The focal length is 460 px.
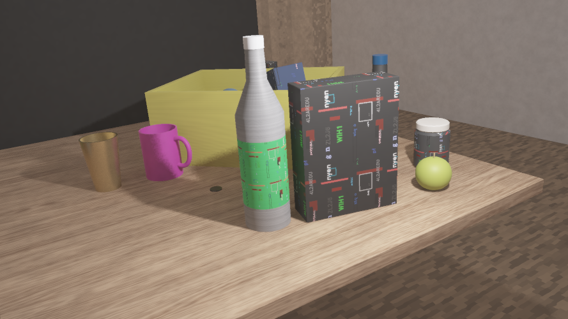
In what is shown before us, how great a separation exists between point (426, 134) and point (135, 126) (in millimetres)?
901

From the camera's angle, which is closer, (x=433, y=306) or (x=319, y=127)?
(x=319, y=127)

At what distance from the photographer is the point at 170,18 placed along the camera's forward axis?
146.7cm

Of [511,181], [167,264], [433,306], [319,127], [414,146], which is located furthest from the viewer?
[433,306]

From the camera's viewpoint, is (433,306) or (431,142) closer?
(431,142)

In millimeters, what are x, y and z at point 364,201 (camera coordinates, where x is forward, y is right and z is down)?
(784, 136, 71)

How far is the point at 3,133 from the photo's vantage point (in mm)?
1298

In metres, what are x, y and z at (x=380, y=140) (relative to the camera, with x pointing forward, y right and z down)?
(0.757, 0.157, -0.031)

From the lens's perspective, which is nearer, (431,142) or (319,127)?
(319,127)

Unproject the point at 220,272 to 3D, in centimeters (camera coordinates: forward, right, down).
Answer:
(64.2, -8.8, 15.6)

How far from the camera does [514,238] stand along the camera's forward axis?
6.788 feet

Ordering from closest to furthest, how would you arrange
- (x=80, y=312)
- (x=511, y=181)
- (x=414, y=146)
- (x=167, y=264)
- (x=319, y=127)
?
(x=80, y=312)
(x=167, y=264)
(x=319, y=127)
(x=511, y=181)
(x=414, y=146)

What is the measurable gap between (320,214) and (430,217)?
7.05 inches

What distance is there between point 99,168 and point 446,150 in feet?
2.256

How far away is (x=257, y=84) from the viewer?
68.2cm

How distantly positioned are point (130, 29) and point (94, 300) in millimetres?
1020

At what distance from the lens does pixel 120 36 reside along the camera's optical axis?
4.590 feet

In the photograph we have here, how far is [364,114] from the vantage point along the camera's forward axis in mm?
733

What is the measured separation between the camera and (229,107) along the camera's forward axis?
0.983 meters

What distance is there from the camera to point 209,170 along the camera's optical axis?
102.4 cm

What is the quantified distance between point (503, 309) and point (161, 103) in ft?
4.496

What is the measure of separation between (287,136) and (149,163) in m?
0.294

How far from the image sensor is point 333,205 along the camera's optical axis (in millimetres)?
767
